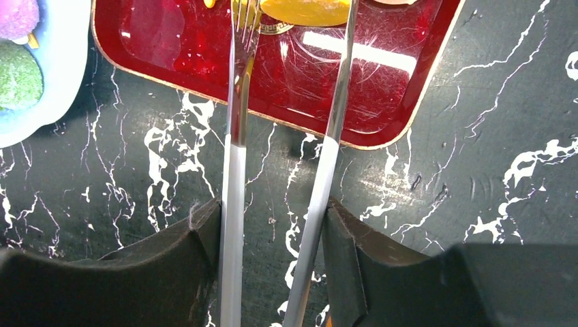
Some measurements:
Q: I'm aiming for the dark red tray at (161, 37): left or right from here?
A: left
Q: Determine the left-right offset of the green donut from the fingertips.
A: 207 mm left
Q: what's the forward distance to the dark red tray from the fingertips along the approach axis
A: roughly 140 mm
